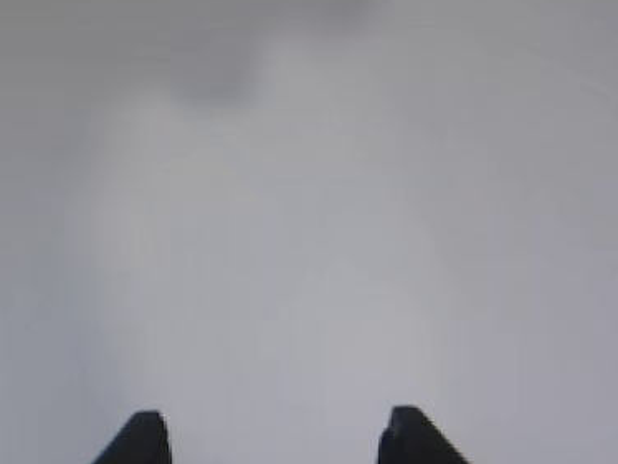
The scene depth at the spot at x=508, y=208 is 266 millimetres.
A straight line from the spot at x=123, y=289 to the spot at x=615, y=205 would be 162 millimetres long.
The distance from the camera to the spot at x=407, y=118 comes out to 259 millimetres.
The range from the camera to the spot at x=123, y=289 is 263 millimetres.
